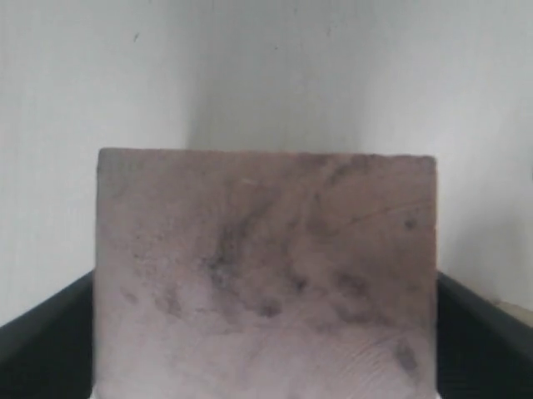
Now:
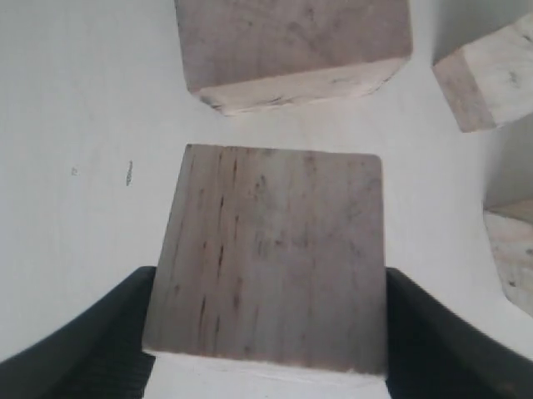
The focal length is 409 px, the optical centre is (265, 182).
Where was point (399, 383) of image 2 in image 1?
on the gripper
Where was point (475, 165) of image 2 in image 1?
out of view
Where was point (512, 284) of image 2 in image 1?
out of view
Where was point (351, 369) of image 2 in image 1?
on the gripper
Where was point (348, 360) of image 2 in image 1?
on the gripper
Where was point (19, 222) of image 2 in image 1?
out of view
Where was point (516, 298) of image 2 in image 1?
out of view
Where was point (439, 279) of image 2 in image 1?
out of view
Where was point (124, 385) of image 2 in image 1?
on the gripper
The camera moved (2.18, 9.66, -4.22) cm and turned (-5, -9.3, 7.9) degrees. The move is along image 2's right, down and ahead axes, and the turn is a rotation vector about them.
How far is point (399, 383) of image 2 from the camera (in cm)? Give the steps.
In image 1: it moves with the camera, so can't triangulate
Depth by eye ≈ 9.4 cm
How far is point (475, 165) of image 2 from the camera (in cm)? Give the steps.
In image 1: out of view, so can't triangulate
Depth by eye ≈ 21.2 cm
